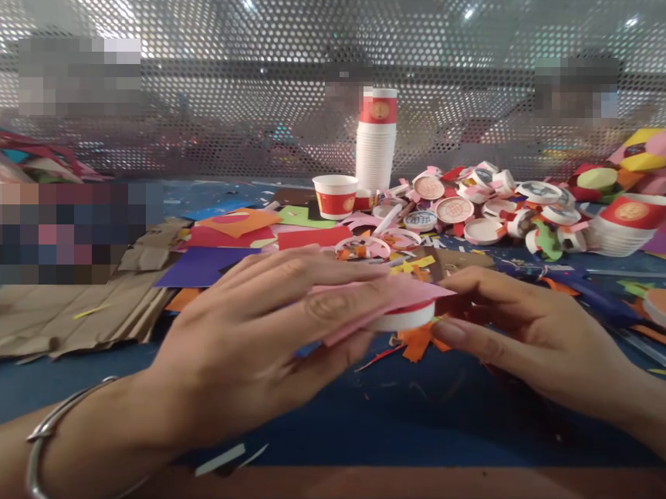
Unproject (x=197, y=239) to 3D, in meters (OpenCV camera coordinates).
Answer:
(-0.183, -0.018, 0.368)

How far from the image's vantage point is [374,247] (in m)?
0.339

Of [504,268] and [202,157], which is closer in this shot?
[504,268]

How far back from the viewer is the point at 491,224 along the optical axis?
1.125 ft

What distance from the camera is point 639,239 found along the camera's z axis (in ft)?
0.940

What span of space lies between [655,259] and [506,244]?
204 millimetres

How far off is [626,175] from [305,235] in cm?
61.9

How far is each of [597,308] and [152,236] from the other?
532 millimetres

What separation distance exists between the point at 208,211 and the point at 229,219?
0.076 metres

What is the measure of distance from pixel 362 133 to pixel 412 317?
0.442 metres

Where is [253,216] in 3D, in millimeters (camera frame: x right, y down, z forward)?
(-125, -71, 420)

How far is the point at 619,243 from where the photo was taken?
0.964 ft

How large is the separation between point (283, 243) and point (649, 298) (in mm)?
432

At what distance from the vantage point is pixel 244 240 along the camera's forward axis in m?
0.362

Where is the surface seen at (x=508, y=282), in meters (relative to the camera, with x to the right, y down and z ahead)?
(0.106, 0.026, 0.139)

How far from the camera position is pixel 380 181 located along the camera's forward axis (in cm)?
49.2

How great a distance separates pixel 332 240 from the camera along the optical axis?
0.361 m

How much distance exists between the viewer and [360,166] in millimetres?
477

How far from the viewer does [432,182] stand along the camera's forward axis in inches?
14.83
